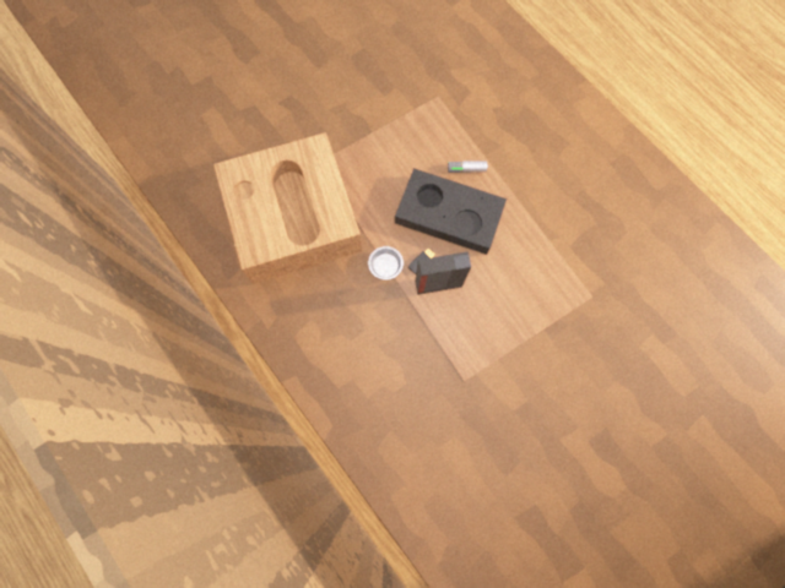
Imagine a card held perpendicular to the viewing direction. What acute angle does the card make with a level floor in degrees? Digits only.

16

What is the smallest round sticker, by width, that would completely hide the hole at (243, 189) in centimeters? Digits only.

3.2

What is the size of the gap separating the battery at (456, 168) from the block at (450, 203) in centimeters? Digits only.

2.5

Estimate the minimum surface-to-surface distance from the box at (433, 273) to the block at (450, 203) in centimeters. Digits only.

4.6

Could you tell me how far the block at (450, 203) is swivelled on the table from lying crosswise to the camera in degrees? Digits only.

20

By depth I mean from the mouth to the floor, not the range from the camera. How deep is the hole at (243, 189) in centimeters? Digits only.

0.7

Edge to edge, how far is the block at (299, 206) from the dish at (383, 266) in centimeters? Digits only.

1.9

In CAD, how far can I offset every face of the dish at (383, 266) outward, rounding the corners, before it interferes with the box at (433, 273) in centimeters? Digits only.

2.6

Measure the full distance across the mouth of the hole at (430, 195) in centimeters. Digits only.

4.3

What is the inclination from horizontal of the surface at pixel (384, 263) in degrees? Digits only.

0

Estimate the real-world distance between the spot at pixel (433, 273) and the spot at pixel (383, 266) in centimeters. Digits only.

12.9

